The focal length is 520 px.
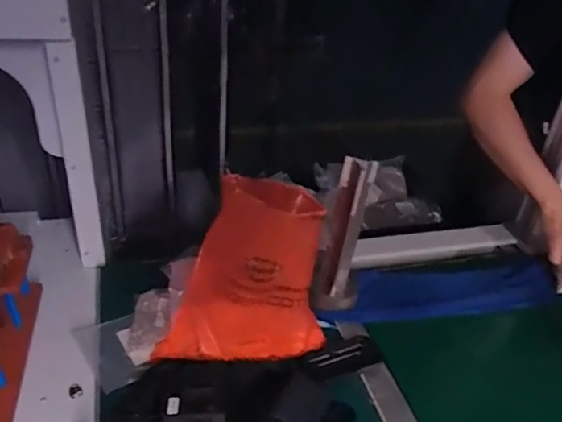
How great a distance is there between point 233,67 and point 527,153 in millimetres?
1391

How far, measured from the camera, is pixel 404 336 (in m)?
0.861

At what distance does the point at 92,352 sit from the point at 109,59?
84.5 cm

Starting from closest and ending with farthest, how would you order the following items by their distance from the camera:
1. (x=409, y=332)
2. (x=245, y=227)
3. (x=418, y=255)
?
(x=245, y=227) → (x=409, y=332) → (x=418, y=255)

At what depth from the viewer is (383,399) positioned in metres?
0.686

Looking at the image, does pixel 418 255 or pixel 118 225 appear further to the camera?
pixel 118 225

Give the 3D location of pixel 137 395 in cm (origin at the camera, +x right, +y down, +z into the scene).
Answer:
(-17.5, 22.4, 64.0)

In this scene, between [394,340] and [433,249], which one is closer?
[394,340]

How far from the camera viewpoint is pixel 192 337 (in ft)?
2.308

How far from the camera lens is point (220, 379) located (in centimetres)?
63.8

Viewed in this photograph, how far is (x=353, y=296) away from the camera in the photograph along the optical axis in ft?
2.613

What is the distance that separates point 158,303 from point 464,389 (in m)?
0.585

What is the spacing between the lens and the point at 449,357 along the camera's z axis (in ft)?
3.054

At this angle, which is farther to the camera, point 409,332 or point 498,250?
point 498,250

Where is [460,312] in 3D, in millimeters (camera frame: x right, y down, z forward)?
(284, 161, 831)

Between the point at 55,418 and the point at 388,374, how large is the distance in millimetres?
428

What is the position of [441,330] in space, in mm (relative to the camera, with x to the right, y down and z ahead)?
(268, 199, 875)

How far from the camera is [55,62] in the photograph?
2.227ft

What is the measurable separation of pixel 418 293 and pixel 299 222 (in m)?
0.341

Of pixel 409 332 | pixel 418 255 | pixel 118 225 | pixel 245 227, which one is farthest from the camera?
pixel 118 225

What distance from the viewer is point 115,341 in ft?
2.401

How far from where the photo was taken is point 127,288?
0.813 meters

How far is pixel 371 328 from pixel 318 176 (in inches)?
24.04
